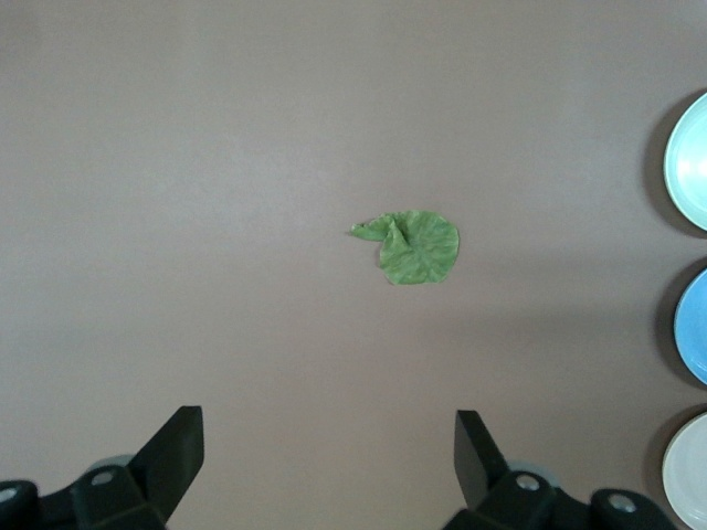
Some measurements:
Looking through the camera, the spot at pixel 33,65 is about 615 millimeters away.
The depth of the spot at pixel 223,290 is 629 millimeters.
The camera sees the spot at pixel 580,201 at a depth of 578 millimeters.
Compared with the spot at pixel 623,94, the spot at pixel 135,373 is farther from the lens by 94 millimeters.
The estimated depth of the spot at pixel 413,229 from the camera is 595 millimeters.
Taking depth into account, the spot at pixel 637,267 and the spot at pixel 135,373 are 747 millimeters apart.
Relative to the camera, the spot at pixel 637,267 sits at a depth of 582 millimeters.
The vector from the spot at pixel 413,229 to the spot at pixel 33,65 has a length of 596 millimeters.
